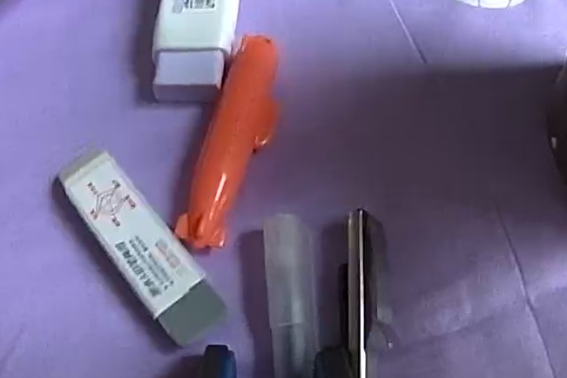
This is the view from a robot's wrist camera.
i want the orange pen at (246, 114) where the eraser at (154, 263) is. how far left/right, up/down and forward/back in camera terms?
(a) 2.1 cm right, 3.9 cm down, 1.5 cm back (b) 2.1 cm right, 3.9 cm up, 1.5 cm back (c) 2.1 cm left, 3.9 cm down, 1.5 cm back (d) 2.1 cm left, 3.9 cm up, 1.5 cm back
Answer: (c) 2.1 cm left, 3.9 cm down, 1.5 cm back
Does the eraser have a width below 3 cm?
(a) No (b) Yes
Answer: (b) Yes
